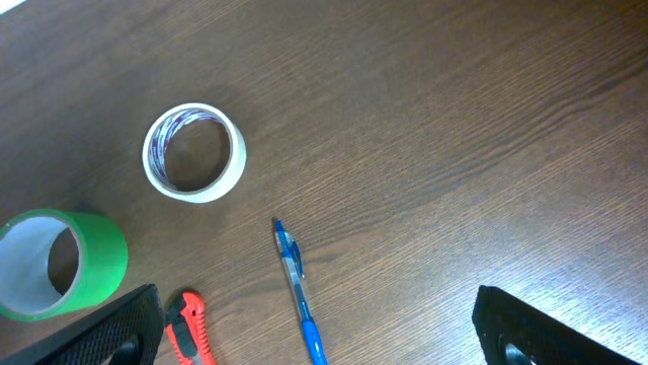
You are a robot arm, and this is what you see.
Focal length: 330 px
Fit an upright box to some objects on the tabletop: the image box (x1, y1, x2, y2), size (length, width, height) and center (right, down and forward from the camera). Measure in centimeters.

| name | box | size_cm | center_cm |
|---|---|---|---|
| white tape roll | [142, 103, 246, 204] | [9.3, 9.0, 2.5] | [-11.9, -2.7, 30.8] |

